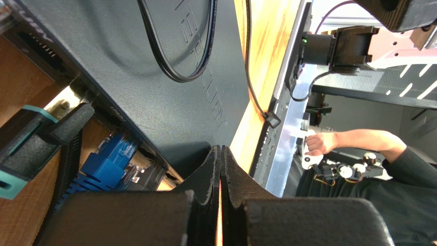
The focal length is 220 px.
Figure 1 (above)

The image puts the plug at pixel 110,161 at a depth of 8.7 centimeters.
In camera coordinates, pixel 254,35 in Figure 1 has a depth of 24.7 centimeters.
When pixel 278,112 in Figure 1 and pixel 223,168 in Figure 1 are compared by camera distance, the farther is pixel 278,112 in Figure 1.
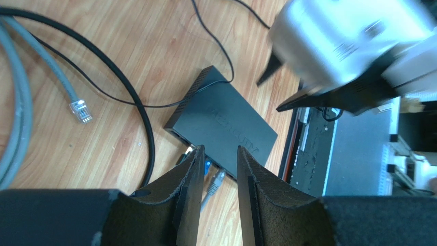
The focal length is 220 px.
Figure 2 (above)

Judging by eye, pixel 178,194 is 7.2 centimeters from the camera.
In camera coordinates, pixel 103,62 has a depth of 22.8 centimeters.
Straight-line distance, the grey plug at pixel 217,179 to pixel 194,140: 6.6 centimeters.
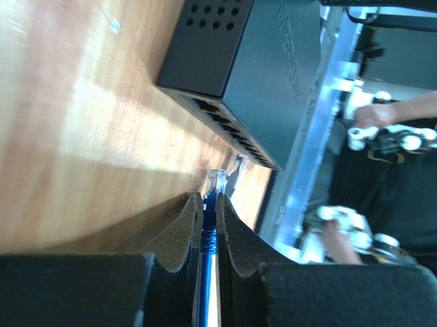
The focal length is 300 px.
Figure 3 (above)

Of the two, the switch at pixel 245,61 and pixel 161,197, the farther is pixel 161,197.
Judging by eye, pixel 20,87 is 6.0 centimeters from the camera.
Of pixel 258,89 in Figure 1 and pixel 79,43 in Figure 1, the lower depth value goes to pixel 79,43 in Figure 1.
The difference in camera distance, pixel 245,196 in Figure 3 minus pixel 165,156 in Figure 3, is 13.0 centimeters.
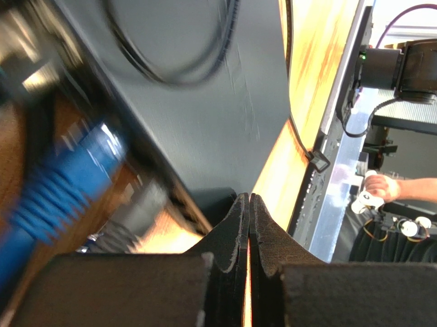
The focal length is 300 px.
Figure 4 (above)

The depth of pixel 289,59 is 23.1 centimeters.
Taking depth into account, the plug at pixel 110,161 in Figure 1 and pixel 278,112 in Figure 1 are 39.8 centimeters apart.
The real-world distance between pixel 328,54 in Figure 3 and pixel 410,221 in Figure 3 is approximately 69.8 centimeters.
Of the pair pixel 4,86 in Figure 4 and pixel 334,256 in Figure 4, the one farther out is pixel 334,256 in Figure 4.
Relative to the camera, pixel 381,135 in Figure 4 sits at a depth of 463.7 centimeters.
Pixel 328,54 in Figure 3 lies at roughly 41.8 centimeters from the camera.
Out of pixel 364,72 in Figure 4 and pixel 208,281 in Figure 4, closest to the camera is pixel 208,281 in Figure 4.
